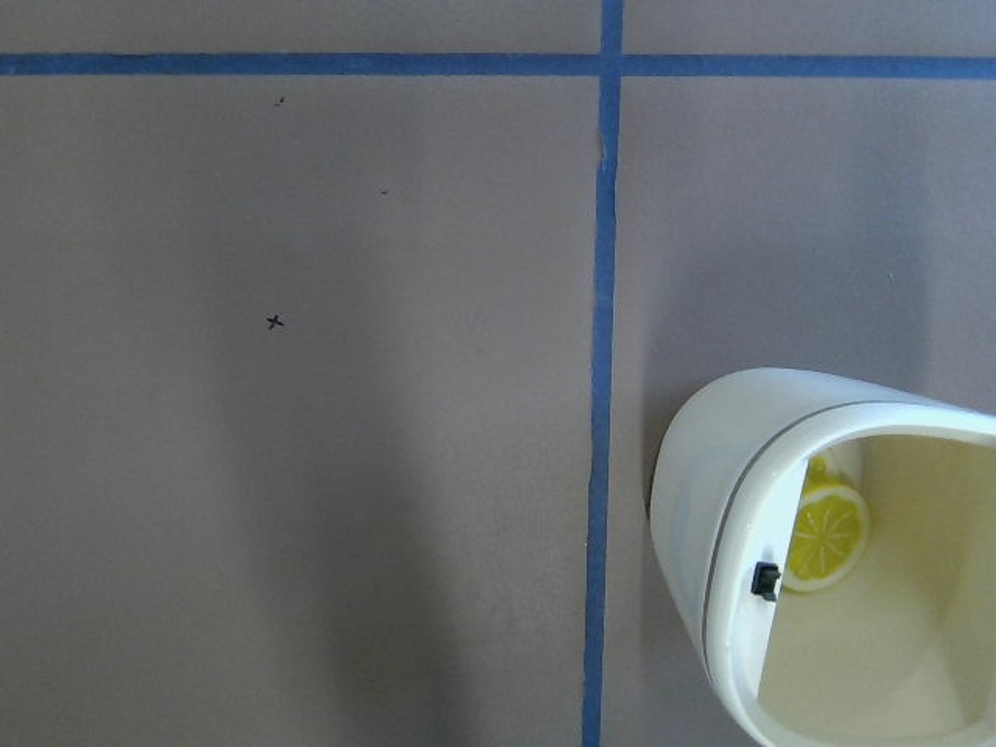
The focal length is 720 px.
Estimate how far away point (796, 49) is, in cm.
34.8
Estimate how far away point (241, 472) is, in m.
0.377
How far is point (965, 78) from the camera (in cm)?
35.0
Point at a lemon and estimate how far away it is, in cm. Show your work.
Location: (831, 529)
Edge pixels: (818, 588), (843, 479)
Size in the image = √((843 − 818)² + (588 − 479)²) = 112 px
Actual size ≈ 5.9 cm
Depth = focal length × actual size / size in the image = 720 × 5.9 / 112 = 37.9 cm
